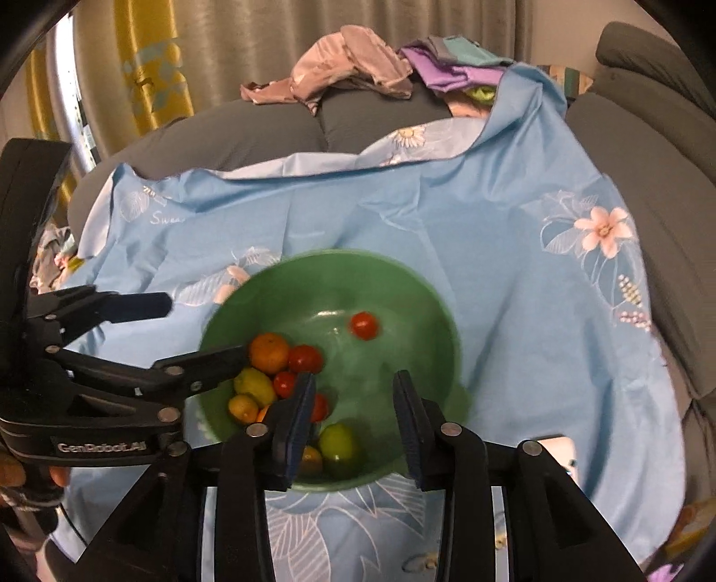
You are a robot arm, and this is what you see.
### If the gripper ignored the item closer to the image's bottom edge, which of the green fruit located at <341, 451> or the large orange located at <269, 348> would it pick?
The large orange.

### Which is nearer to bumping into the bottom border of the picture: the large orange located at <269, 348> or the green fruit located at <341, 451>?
The green fruit.

